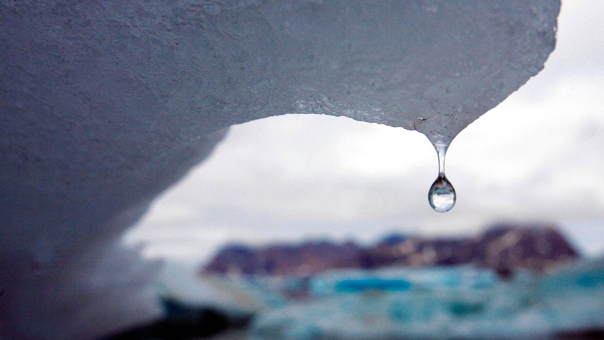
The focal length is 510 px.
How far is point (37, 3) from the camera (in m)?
0.095
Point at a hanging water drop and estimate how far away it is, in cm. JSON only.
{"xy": [441, 186], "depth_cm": 9.8}
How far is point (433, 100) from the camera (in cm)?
9.7
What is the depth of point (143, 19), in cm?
9.4
